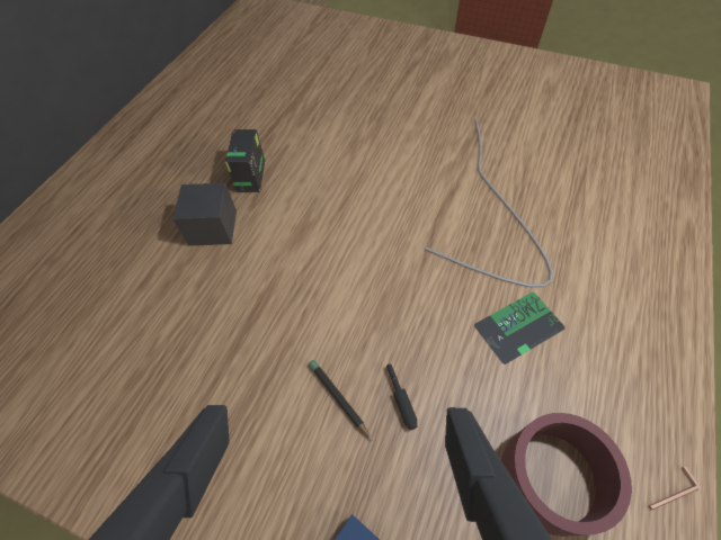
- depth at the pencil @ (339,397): 0.442m
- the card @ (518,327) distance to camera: 0.487m
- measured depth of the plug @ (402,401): 0.434m
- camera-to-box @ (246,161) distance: 0.554m
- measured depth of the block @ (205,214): 0.513m
